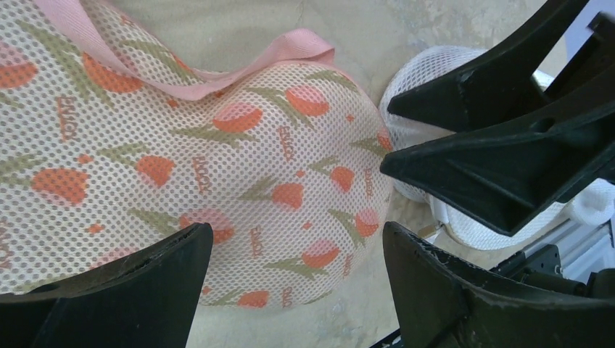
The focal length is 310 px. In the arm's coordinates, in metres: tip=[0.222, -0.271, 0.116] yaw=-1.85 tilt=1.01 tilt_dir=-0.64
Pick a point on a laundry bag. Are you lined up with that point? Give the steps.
Laundry bag: at (152, 145)
Going straight down, the gripper lands at: (261, 221)
Gap right in the image ≈ -0.060 m
Gap up in the image ≈ 0.043 m
Image right, in the arm's axes = (cos(yaw), sin(yaw)) = (cos(-1.85), sin(-1.85)) = (-0.276, -0.961)
Image up, in the arm's axes = (-sin(yaw), cos(yaw)) = (0.961, -0.276)
Move = gap right × image right + gap up × image up = -0.060 × (-0.276, -0.961) + 0.043 × (0.961, -0.276) = (0.058, 0.046) m
Target = tip + move = (0.222, -0.271) + (0.058, 0.046) = (0.280, -0.225) m
Length of the move = √(0.058² + 0.046²) = 0.074 m
Lined up (within 0.02 m)? 0.074 ≥ 0.02, so no
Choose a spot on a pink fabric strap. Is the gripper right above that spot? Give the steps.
Pink fabric strap: at (299, 45)
Going straight down, the gripper lands at: (261, 221)
Gap right in the image ≈ 0.022 m
Gap up in the image ≈ 0.115 m
Image right, in the arm's axes = (cos(yaw), sin(yaw)) = (cos(-1.85), sin(-1.85)) = (-0.276, -0.961)
Image up, in the arm's axes = (-sin(yaw), cos(yaw)) = (0.961, -0.276)
Move = gap right × image right + gap up × image up = 0.022 × (-0.276, -0.961) + 0.115 × (0.961, -0.276) = (0.104, -0.053) m
Target = tip + move = (0.222, -0.271) + (0.104, -0.053) = (0.326, -0.324) m
Length of the move = √(0.104² + (-0.053)²) = 0.117 m
Lined up (within 0.02 m)? 0.117 ≥ 0.02, so no
